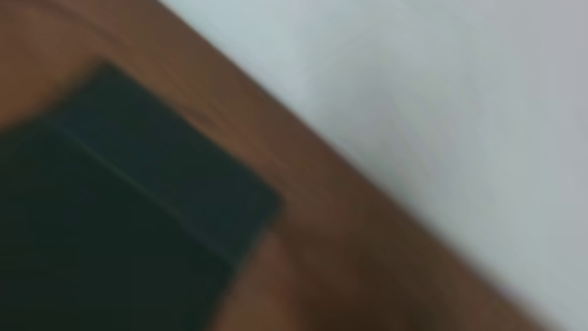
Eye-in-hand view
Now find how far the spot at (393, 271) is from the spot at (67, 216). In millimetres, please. 275 mm
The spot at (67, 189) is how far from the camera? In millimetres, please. 372 mm
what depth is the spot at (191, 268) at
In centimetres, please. 38.8 cm
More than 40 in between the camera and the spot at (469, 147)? no
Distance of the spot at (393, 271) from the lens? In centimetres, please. 46.9 cm
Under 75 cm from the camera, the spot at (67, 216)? yes
